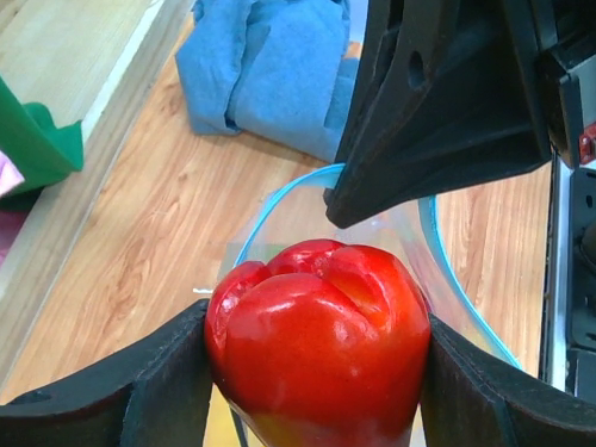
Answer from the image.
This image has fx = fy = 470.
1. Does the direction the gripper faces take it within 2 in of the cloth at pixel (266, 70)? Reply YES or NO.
NO
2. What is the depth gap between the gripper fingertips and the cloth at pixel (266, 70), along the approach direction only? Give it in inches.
Around 14.0 in
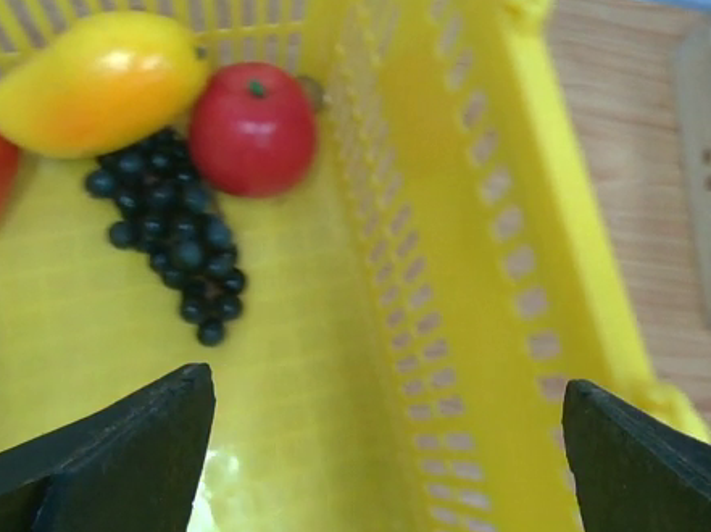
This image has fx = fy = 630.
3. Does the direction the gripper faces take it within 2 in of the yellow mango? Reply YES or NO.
NO
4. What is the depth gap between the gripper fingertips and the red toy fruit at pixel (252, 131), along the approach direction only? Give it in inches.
Around 8.8 in
